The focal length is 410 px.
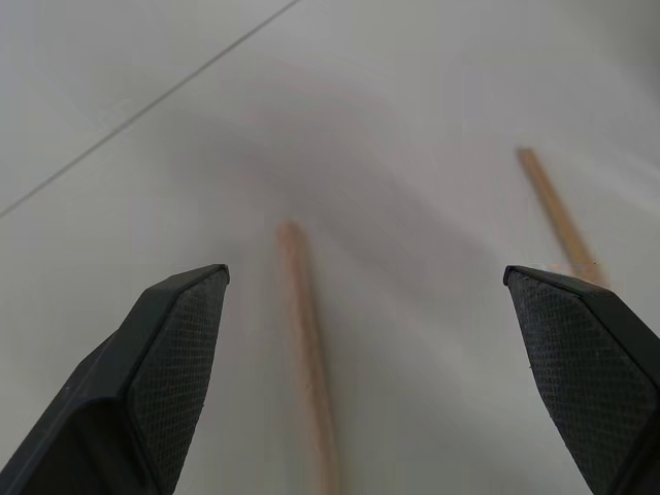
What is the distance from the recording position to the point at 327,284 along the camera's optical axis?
123 millimetres

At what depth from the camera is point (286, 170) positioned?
0.444 ft

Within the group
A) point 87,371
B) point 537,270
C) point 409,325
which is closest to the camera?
point 87,371

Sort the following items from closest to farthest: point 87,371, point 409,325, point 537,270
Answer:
point 87,371 → point 537,270 → point 409,325

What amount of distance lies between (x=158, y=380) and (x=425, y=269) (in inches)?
3.31

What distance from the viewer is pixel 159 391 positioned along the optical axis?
0.063 m

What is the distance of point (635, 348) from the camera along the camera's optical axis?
62 mm

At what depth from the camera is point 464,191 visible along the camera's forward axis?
0.435 feet

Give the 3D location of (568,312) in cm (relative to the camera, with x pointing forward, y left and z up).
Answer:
(7.6, -4.5, -1.2)

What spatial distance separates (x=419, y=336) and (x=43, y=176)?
5.39 inches

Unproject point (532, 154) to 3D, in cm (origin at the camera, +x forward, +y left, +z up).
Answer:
(13.5, -6.8, 3.2)

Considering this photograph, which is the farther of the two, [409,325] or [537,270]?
[409,325]

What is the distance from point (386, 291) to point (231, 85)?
0.302 feet

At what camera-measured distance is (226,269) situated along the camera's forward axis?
10.0cm

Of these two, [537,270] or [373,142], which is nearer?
[537,270]

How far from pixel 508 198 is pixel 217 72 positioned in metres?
0.112

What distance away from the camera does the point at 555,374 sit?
0.264 feet

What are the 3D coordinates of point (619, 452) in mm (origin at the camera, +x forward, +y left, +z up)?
(62, -44, -31)

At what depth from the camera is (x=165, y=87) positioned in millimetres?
148

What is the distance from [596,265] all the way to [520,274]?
4.8 centimetres

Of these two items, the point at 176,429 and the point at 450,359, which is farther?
the point at 450,359

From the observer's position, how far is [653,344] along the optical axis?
0.203ft

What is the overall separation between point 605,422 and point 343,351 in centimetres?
6.6
